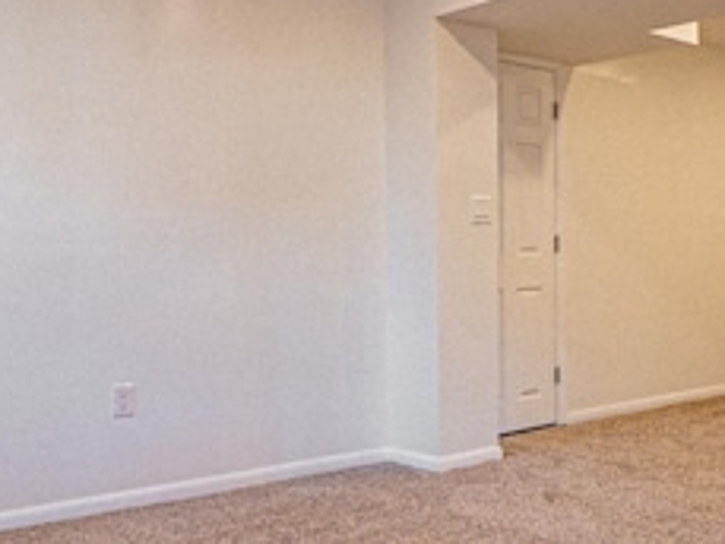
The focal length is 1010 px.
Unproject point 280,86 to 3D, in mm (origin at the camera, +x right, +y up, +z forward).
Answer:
(-351, 840, 4856)

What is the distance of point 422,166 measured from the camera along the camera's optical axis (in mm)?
4994

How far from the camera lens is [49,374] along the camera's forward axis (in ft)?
13.9

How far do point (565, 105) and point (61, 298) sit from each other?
10.7 feet

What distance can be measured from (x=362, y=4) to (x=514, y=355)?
6.87ft

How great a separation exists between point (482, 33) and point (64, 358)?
8.09ft

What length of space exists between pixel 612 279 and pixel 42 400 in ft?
12.0

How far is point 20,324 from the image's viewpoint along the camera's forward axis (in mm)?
4185

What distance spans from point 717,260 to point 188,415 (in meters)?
4.27

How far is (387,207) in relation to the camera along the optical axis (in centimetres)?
519

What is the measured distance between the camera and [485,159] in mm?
5119

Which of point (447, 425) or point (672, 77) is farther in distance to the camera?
point (672, 77)

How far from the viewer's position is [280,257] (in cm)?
485

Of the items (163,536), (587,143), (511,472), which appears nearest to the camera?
(163,536)

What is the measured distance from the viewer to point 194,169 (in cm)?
461

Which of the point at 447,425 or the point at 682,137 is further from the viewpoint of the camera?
the point at 682,137

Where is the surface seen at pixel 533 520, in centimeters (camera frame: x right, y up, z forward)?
(68, -99, 391)

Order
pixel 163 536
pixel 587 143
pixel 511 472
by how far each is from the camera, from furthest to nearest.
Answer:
pixel 587 143 > pixel 511 472 > pixel 163 536

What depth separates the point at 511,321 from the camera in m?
5.79

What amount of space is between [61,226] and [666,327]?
4.14 metres

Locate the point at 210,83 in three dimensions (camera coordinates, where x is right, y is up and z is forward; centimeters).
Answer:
(-63, 81, 465)

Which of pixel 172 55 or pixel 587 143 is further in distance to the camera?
pixel 587 143

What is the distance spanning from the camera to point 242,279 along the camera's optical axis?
4739 mm
